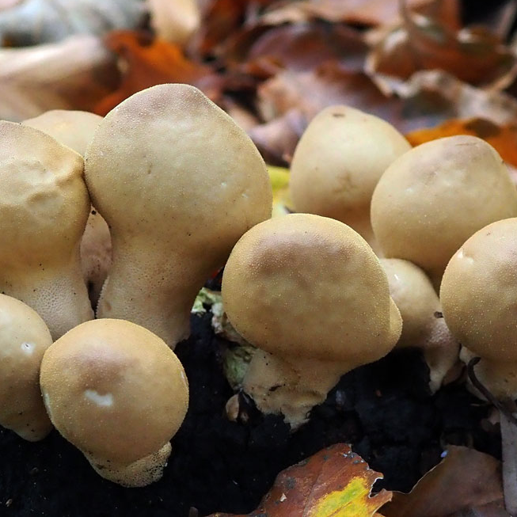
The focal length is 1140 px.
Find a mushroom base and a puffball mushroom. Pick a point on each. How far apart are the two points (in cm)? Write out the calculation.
Mushroom base: pixel (290, 385), depth: about 20.1 cm
Puffball mushroom: pixel (171, 200), depth: about 18.8 cm
Difference in the image plane: about 3.8 cm
Depth difference = 20.1 - 18.8 = 1.3 cm
Straight-line distance = sqrt(difference in the image plane^2 + depth difference^2) = sqrt(3.8^2 + 1.3^2) = 4.0 cm
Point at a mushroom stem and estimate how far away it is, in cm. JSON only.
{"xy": [150, 290], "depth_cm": 20.0}
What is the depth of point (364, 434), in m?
0.215
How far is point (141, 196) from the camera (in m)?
0.189
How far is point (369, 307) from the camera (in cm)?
18.3
